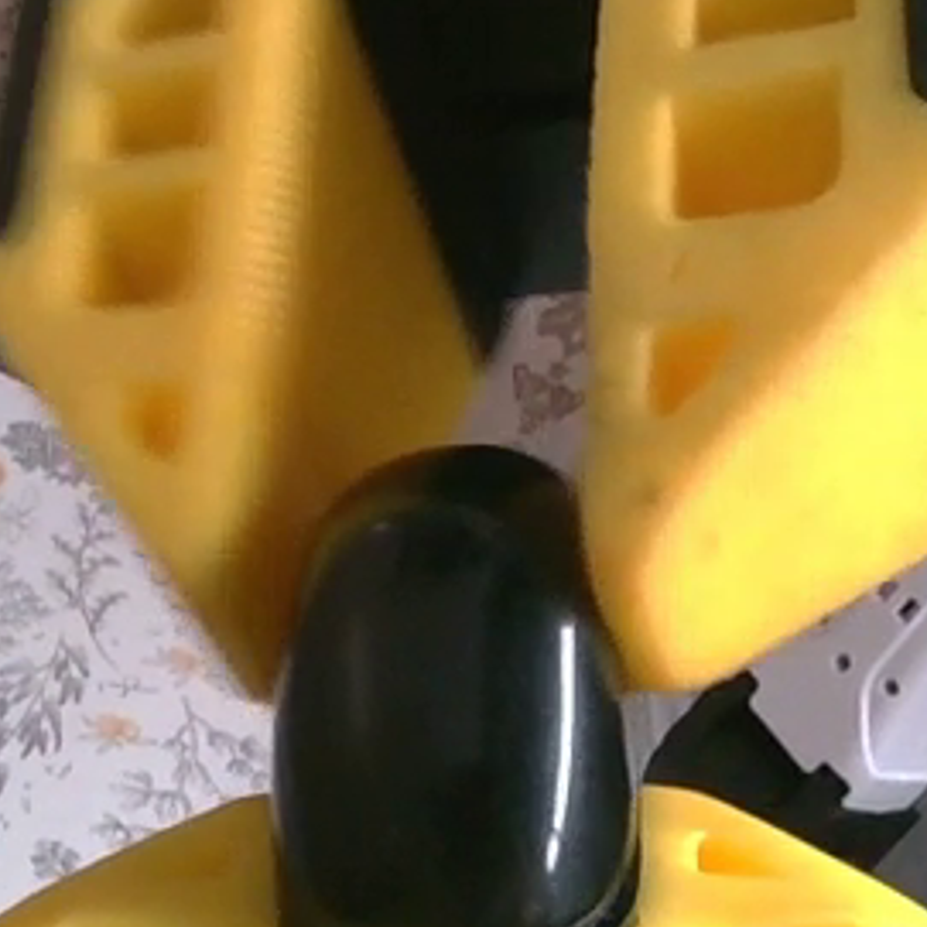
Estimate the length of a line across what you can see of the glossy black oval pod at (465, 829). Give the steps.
Physical size ≈ 2.0 cm
Opposite edges: (275, 829), (634, 829)
Size in pixels = 634 - 275 = 359 px
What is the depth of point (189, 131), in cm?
10.4
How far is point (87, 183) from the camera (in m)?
0.100
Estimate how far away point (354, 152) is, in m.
0.113
